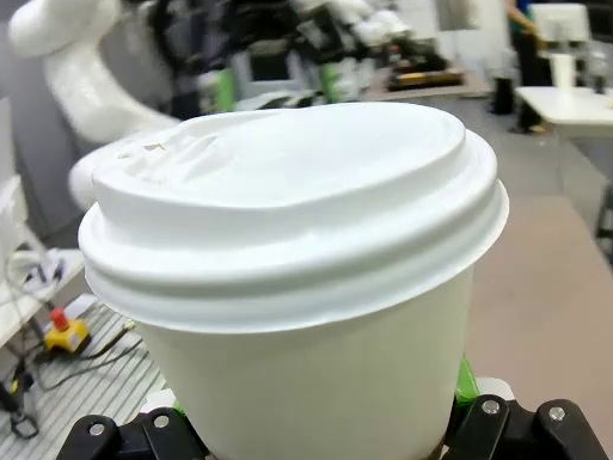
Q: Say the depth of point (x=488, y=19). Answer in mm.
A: The depth is 4732 millimetres.
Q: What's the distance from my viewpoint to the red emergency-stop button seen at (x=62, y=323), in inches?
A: 32.4 inches from the camera.
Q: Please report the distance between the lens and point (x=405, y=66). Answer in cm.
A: Roughly 208.2 centimetres.
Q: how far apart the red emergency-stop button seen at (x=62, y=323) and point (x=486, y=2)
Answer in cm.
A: They're about 562.8 centimetres apart.
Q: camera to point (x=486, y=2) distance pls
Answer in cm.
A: Looks like 463.4 centimetres.
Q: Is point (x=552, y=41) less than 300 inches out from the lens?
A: Yes.
